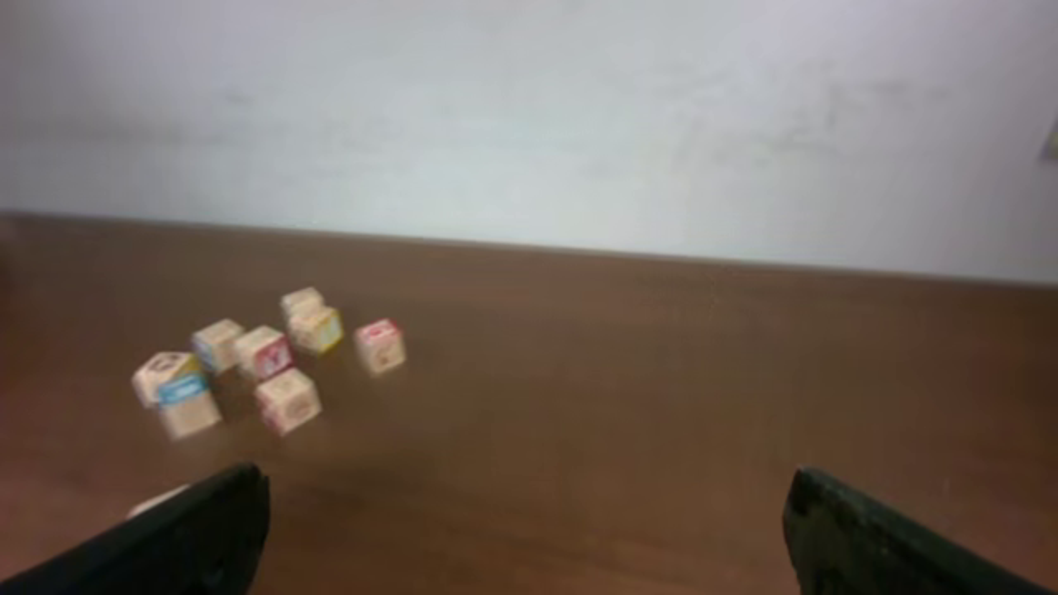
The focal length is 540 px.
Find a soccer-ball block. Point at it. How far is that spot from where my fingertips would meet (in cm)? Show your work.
Where the fingertips would meet: at (523, 492), depth ~ 9.5 cm
Soccer-ball block: at (288, 399), depth ~ 38.5 cm
Ahead = object depth - fingertip depth = 38.5 - 9.5 = 29.0 cm
Right of the fingertips ~ -16.9 cm
Down from the fingertips ~ 4.0 cm
Distance = sqrt(ahead**2 + right**2 + down**2) = sqrt(29.0**2 + (-16.9)**2 + 4.0**2) = 33.8 cm
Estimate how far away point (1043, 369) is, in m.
0.432
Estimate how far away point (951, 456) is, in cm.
35.4
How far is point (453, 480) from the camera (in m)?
0.351
